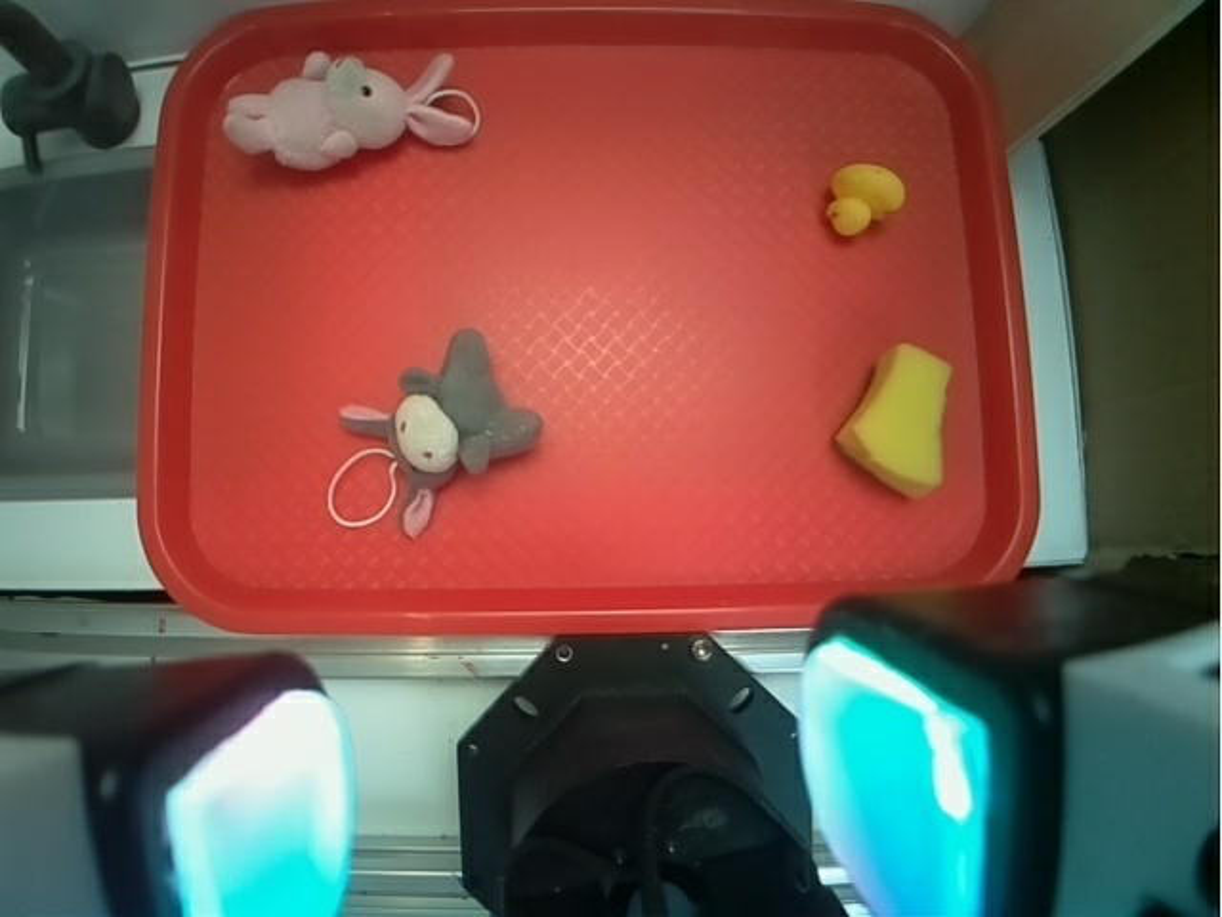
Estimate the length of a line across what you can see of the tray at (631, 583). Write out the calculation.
Real size ≈ 40.1 cm
Edge pixels: (147, 317), (1022, 317)
Apparent size = 1022 − 147 = 875 px
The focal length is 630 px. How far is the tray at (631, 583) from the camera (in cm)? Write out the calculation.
Depth = focal length × real size / apparent size = 630 × 40.1 / 875 = 28.9 cm
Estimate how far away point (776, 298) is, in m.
0.294
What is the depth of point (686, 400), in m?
0.290
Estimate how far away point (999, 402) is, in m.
0.285
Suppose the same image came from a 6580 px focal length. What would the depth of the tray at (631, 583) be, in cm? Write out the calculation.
Depth = focal length × real size / apparent size = 6580 × 40.1 / 875 = 301.6 cm
